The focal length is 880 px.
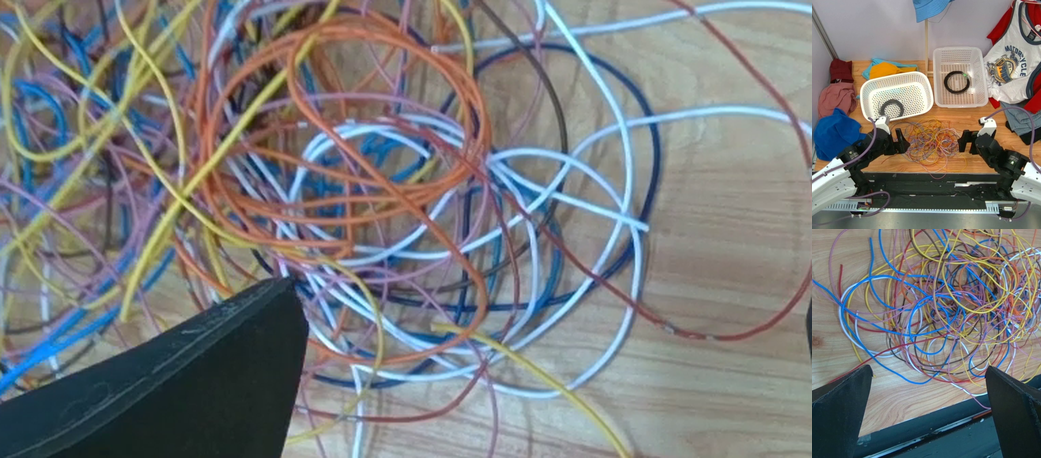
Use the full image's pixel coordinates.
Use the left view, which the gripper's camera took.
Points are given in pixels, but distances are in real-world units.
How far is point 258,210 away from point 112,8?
0.116m

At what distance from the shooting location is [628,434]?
250 millimetres

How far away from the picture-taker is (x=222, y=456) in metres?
0.121

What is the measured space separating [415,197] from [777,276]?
10.8 cm

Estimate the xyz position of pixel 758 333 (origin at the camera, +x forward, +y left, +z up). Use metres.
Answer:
(0.237, -0.100, -0.030)

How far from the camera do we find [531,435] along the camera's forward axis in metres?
0.261

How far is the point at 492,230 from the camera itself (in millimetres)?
269

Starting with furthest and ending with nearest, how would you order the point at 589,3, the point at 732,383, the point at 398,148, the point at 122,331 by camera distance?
the point at 122,331, the point at 398,148, the point at 589,3, the point at 732,383

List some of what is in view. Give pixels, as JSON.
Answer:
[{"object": "cables", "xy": [248, 123]}]

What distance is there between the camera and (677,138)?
0.825 feet

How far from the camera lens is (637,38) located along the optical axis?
259 millimetres

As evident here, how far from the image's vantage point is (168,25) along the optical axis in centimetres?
32.0

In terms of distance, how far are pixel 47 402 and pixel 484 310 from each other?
0.523 ft

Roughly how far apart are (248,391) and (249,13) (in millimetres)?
180

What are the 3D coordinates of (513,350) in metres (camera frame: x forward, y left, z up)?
(0.263, -0.033, -0.036)

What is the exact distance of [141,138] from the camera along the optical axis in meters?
0.315

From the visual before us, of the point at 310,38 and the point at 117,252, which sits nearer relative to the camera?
the point at 310,38

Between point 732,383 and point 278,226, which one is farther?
point 278,226
